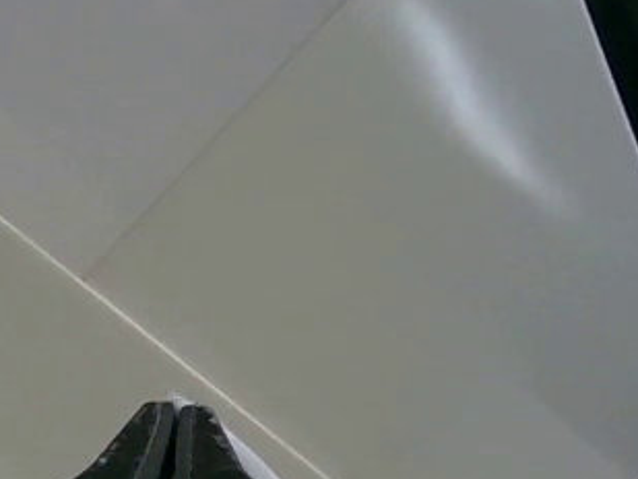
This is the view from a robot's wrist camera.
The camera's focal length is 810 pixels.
(1) What depth does the camera see the spot at (x=259, y=411) at?
Solution: 38.9 inches
(2) Which of the spot at (x=486, y=234) and the spot at (x=124, y=201) is at the front, depth-wise?
Solution: The spot at (x=124, y=201)
(3) Camera-to-spot at (x=17, y=444) range?
Solution: 31.5 inches
(4) So how far is the spot at (x=17, y=444) from the spot at (x=259, y=411)?
Solution: 12.1 inches
(5) How far from the camera would you say the spot at (x=339, y=110) is?
Solution: 34.7 inches
